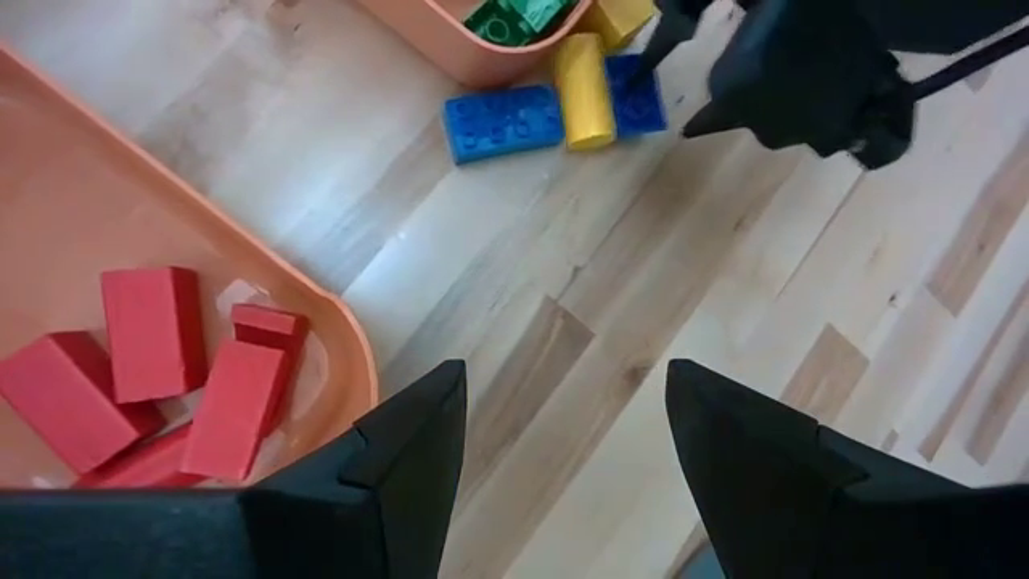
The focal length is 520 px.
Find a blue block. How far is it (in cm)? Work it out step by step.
Pixel: (499, 123)
Endpoints: (448, 132), (558, 111)
Size in pixels = √((558 − 448)² + (132 − 111)²) = 112 px
Actual size ≈ 6.5 cm
Depth = focal length × actual size ÷ size in pixels = 520 × 6.5 ÷ 112 = 30.2 cm
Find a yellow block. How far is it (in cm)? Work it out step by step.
Pixel: (581, 79)
Endpoints: (574, 34), (592, 147)
Size in pixels = √((592 − 574)² + (147 − 34)²) = 114 px
Actual size ≈ 6.5 cm
Depth = focal length × actual size ÷ size in pixels = 520 × 6.5 ÷ 114 = 29.6 cm
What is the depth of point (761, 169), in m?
0.35
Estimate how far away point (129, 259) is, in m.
0.26
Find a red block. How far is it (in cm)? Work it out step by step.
Pixel: (55, 375)
Endpoints: (28, 346), (122, 449)
Size in pixels = √((122 − 28)² + (449 − 346)²) = 139 px
Actual size ≈ 6.1 cm
Depth = focal length × actual size ÷ size in pixels = 520 × 6.1 ÷ 139 = 22.8 cm
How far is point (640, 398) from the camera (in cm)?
32.9
